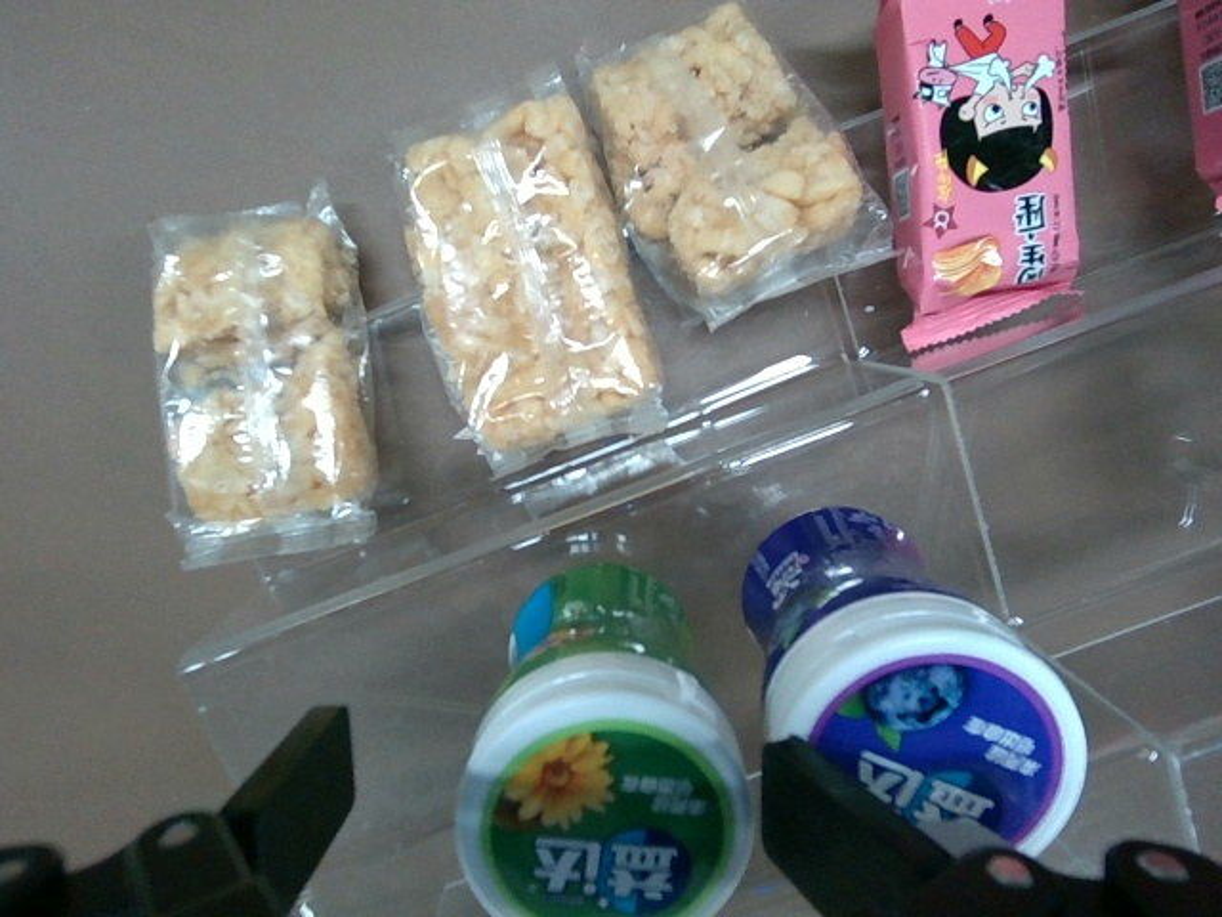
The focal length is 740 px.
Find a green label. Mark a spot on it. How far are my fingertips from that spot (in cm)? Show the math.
Where the fingertips would meet: at (573, 712), depth ~ 15.5 cm
Green label: at (608, 820), depth ~ 13.1 cm
Ahead = object depth - fingertip depth = 13.1 - 15.5 = -2.4 cm
Right of the fingertips ~ 0.8 cm
Down from the fingertips ~ 1.1 cm
Distance = sqrt(ahead**2 + right**2 + down**2) = sqrt((-2.4)**2 + 0.8**2 + 1.1**2) = 2.8 cm
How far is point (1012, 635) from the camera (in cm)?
13.0
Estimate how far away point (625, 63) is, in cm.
25.2
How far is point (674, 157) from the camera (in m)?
0.240
